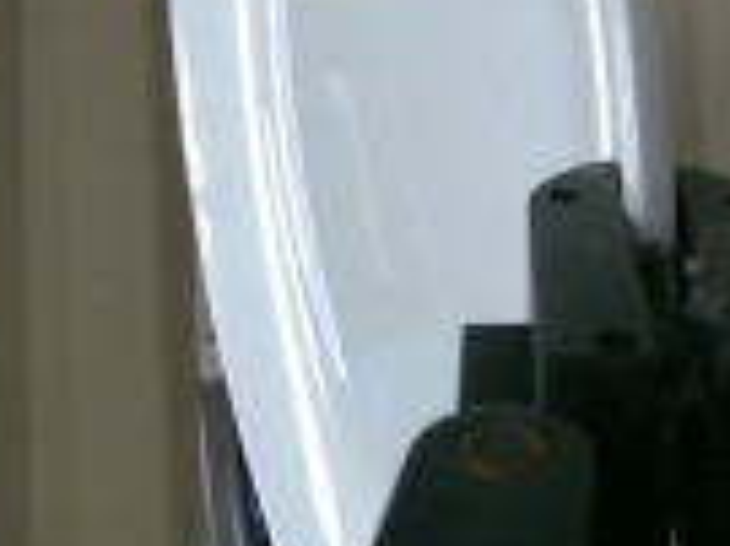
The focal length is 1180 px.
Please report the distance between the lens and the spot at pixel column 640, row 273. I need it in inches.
3.7 in.
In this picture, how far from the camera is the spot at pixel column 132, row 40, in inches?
65.1 in.
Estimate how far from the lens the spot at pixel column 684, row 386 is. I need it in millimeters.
87 mm.
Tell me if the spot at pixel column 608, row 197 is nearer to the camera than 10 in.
Yes.
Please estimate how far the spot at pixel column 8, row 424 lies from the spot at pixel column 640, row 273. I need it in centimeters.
156.9 cm.
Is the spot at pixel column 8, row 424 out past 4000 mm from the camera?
No.
